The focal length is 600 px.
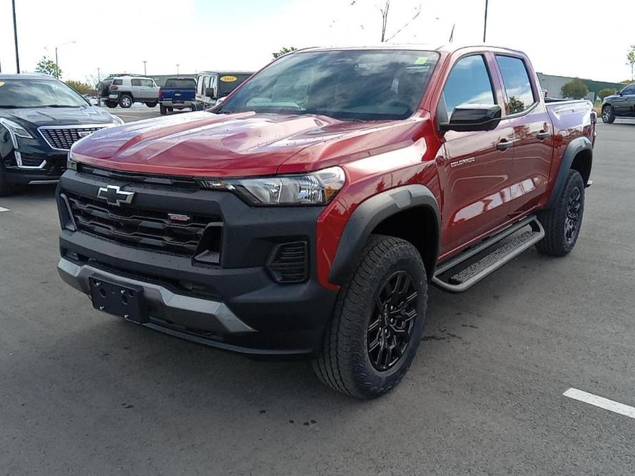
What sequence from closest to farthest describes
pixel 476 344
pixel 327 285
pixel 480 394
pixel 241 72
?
1. pixel 327 285
2. pixel 480 394
3. pixel 476 344
4. pixel 241 72

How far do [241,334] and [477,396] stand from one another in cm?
133

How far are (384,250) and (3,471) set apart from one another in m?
1.91

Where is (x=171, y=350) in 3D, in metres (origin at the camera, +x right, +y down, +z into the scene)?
(-0.89, 0.68, 3.65)

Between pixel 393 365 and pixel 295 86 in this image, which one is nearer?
pixel 393 365

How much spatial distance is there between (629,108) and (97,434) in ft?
83.6

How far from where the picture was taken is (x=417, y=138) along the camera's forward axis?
3262 mm

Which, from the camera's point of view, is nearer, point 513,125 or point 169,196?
point 169,196

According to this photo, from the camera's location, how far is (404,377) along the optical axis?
334 centimetres

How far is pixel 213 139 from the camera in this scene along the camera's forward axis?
9.66 ft

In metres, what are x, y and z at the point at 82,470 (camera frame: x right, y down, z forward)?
(-0.99, 0.98, 2.53)

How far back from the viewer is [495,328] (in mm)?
4016

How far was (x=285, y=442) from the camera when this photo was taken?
2.75 m

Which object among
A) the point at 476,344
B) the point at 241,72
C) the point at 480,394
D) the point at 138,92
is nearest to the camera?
the point at 480,394

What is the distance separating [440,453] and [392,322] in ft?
2.31

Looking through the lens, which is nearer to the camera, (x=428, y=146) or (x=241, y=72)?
(x=428, y=146)

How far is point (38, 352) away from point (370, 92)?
8.33ft

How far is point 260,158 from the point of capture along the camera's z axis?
8.62 feet

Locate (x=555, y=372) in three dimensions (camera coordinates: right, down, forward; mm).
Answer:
(1346, 761, 3412)

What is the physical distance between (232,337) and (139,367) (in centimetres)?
104

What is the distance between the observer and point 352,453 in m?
2.67

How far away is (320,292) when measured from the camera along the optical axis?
8.55 feet

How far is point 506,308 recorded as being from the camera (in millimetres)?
4379
